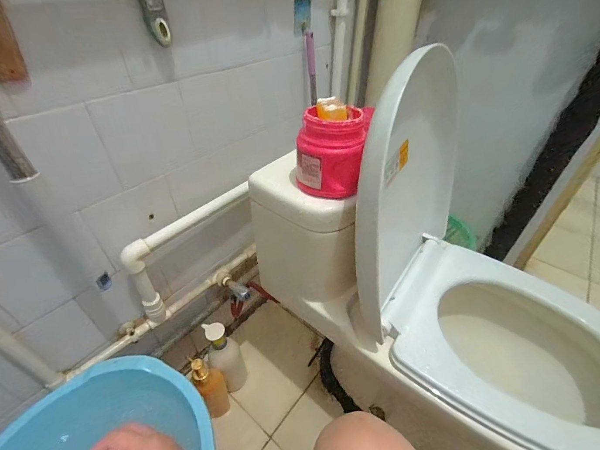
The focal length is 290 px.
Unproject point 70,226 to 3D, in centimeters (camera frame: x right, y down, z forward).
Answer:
(-36.6, 0.2, 46.6)

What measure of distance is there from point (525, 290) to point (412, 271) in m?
0.232

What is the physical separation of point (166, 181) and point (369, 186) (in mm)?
416

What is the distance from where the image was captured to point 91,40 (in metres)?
0.399

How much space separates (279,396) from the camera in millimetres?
830

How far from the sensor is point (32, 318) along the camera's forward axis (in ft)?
1.559

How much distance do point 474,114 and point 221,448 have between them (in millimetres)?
1201

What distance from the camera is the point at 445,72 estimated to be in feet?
1.561

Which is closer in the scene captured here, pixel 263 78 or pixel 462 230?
pixel 263 78

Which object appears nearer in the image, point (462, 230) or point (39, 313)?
point (39, 313)

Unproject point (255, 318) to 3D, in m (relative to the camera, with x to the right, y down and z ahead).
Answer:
(-0.146, 0.310, 0.960)

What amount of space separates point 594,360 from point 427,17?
892mm

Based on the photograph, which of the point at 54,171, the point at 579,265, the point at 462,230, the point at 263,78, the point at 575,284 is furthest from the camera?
the point at 579,265

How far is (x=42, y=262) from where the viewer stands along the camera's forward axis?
0.459m

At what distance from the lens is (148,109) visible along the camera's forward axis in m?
0.493

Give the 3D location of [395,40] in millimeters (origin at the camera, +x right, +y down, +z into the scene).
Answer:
(270, -523, 827)

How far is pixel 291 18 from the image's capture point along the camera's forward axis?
2.075ft

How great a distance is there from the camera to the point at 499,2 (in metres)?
0.751

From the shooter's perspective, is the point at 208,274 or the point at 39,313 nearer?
the point at 39,313

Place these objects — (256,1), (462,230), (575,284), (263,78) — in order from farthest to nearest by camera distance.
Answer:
(575,284) > (462,230) > (263,78) > (256,1)

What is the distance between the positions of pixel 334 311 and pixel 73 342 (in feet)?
1.612

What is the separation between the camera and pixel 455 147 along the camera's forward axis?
0.569 m

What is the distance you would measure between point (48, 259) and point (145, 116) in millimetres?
278
